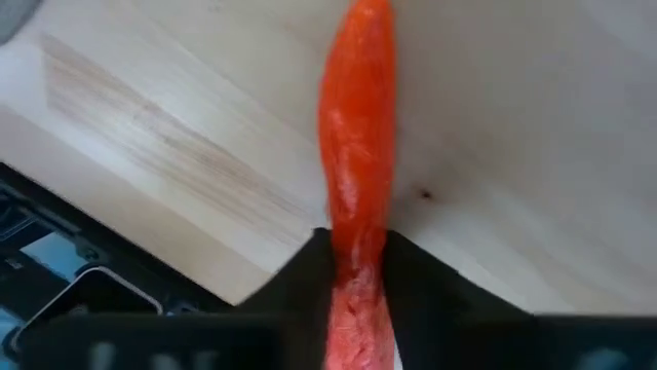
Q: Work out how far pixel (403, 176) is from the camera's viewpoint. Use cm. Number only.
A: 9.3
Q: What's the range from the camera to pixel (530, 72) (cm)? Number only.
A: 6.7
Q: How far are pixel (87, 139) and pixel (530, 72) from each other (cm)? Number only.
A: 13.2
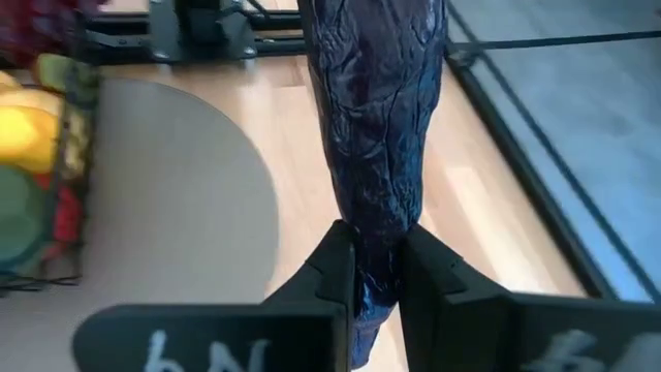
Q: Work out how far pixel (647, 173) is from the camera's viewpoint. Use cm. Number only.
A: 175.3
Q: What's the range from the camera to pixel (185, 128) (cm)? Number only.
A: 38.9
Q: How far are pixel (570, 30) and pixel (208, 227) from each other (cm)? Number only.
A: 305.3
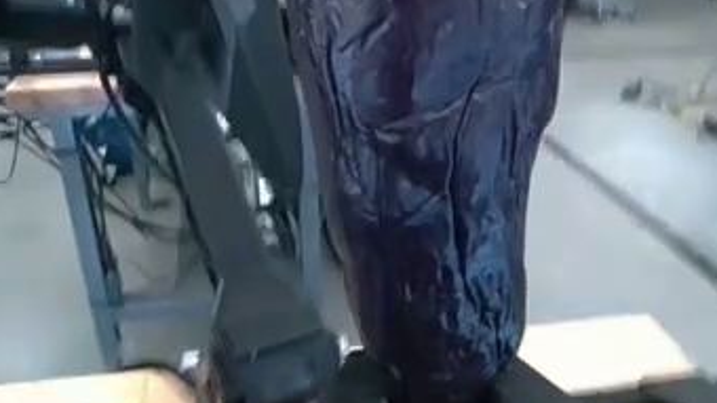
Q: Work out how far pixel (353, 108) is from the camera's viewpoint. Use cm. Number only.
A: 8.2
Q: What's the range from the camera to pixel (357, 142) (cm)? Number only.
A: 8.3
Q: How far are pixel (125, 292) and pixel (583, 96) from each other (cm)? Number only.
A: 347.0
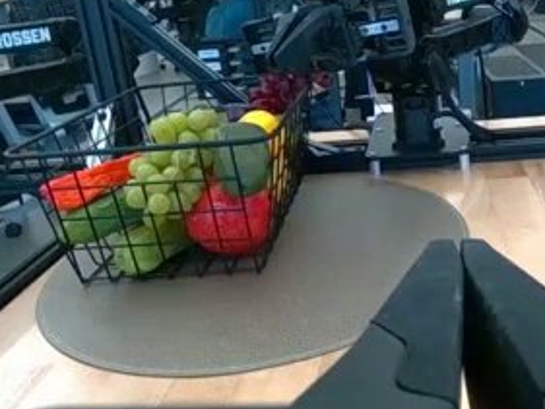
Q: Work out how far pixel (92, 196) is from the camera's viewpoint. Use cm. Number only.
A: 56.7
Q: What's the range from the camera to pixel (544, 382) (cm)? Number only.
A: 6.0
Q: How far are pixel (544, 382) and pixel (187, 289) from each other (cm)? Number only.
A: 49.9
